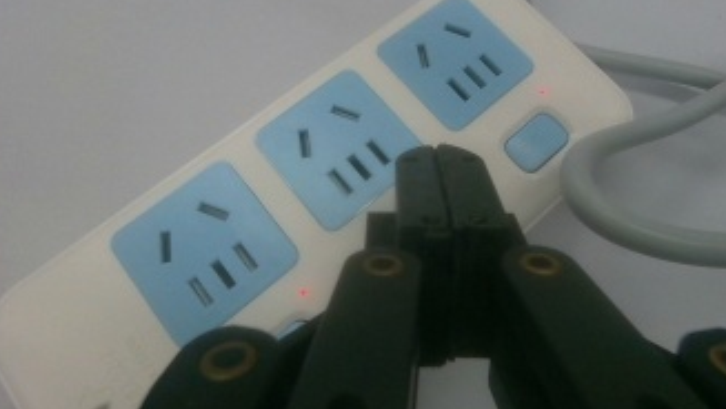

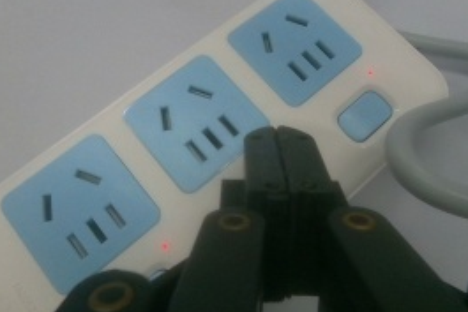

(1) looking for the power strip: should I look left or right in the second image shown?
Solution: left
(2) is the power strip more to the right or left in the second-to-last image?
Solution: left
